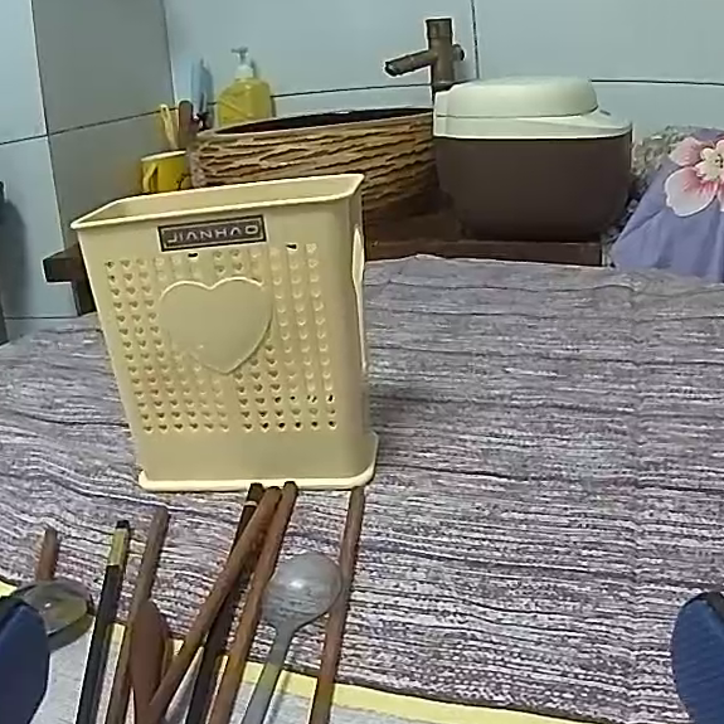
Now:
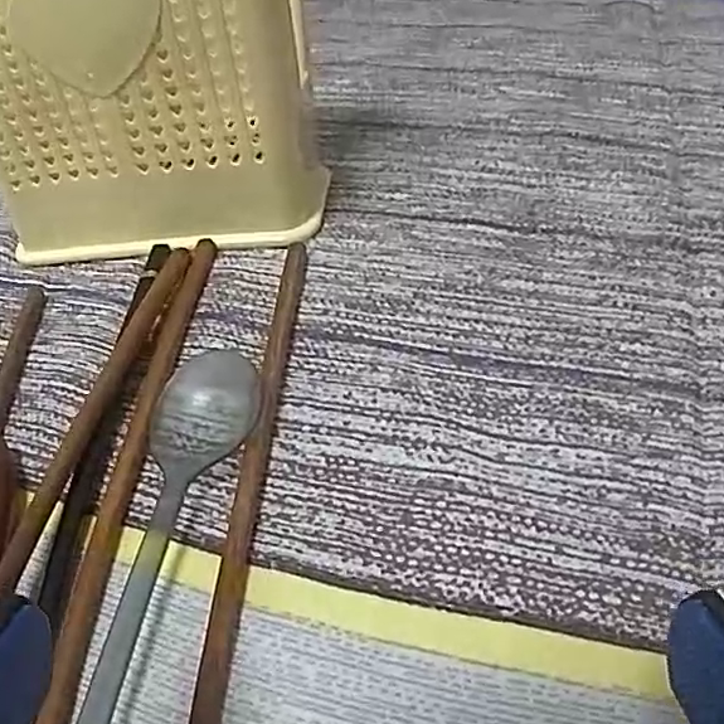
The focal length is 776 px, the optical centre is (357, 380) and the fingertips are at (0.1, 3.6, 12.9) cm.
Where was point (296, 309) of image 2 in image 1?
[358, 531]
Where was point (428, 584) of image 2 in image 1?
[451, 691]
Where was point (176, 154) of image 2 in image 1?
[273, 418]
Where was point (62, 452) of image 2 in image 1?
[199, 616]
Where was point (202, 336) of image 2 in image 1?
[292, 547]
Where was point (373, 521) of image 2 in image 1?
[415, 657]
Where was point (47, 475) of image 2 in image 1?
[189, 630]
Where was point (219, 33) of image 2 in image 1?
[311, 336]
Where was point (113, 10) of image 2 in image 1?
[237, 313]
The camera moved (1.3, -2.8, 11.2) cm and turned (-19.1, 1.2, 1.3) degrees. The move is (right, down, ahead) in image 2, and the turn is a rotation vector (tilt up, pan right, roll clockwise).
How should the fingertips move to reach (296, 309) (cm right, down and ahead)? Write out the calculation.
Same point in image 1: (358, 531)
Lens distortion: small
With the camera's turn undone = (358, 531) rotated by (19.1, -1.2, -1.3) degrees = (342, 270)
Disparity in x = 342 − 296 = 46 px
Pixels from centre = 342 − 357 = -15 px
Depth = (focal length × move right − pixels from centre × move ahead) / disparity = (776 × 1.3 − (-15) × 11.2) / 46 = (1008.8 − (-168)) / 46 = 1176.8 / 46 = 25.6 cm
Right of the camera = (x − centre x) × depth / focal length = (296 − 357) × 25.6 / 776 = -2.0 cm
Down from the camera = (y − centre y) × depth / focal length = (309 − 380) × 25.6 / 776 = -2.3 cm
Offset = (right, down, depth) − fingertips = (-2.0, -2.3, 25.6) − (0.1, 3.6, 12.9) = (-2.1, -5.9, 12.7) cm
If I closed now, would that point be between the fingertips? no
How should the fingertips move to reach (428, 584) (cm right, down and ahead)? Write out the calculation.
Same point in image 1: (451, 691)
Lens distortion: too large to triangulate
Depth by eye ≈ 17.4 cm
Right of the camera ≈ 1.7 cm
Down from the camera ≈ 4.7 cm
Offset = (right, down, depth) − fingertips = (1.7, 4.7, 17.4) − (0.1, 3.6, 12.9) = (1.6, 1.1, 4.5) cm
If I closed now, would that point be between the fingertips? no
